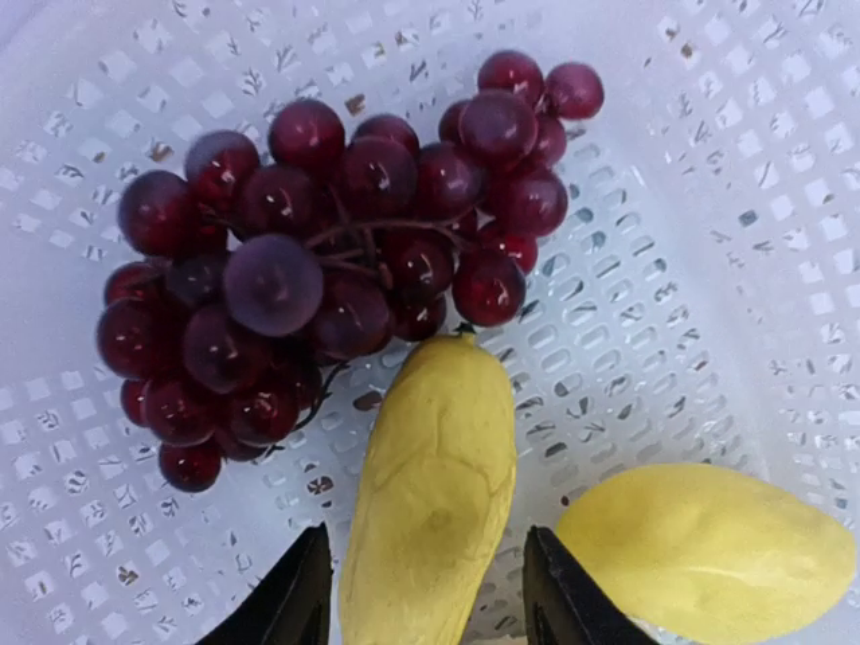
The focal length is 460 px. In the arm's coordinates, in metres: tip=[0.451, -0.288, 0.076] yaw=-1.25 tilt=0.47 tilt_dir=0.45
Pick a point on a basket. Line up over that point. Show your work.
Basket: pixel (685, 329)
Going straight down, the gripper lands at: (429, 535)
Offset right in the picture ≈ 0.091 m
Offset up in the picture ≈ 0.048 m
Picture right, in the arm's axes = (cos(yaw), sin(yaw)) = (cos(-1.25), sin(-1.25)) = (0.315, -0.949)
Picture up, in the arm's axes = (-sin(yaw), cos(yaw)) = (0.949, 0.315)
Move = offset right × picture right + offset up × picture up = 0.091 × (0.315, -0.949) + 0.048 × (0.949, 0.315) = (0.074, -0.071) m
Goal = tip + move = (0.451, -0.288) + (0.074, -0.071) = (0.525, -0.359) m
Distance to move = √(0.074² + (-0.071)²) = 0.103 m
Already lined up (within 0.02 m)? 0.103 ≥ 0.02, so no
